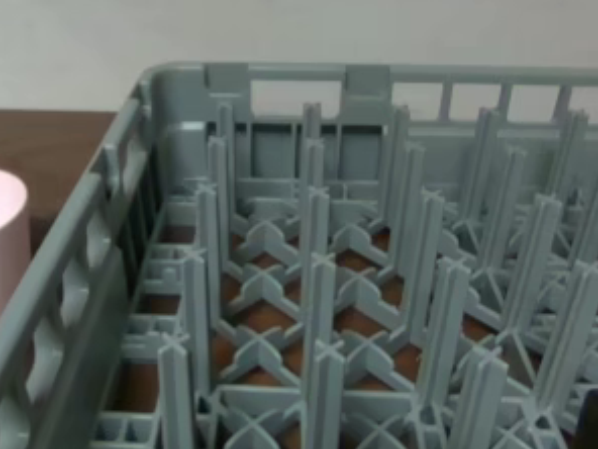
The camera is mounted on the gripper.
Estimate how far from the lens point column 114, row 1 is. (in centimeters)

55.7 centimeters.

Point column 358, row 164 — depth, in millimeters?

451 millimeters.

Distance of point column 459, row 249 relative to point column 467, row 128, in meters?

0.090 meters.

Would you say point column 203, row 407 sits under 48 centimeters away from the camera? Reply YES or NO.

YES.

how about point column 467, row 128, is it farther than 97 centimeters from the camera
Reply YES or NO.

NO.

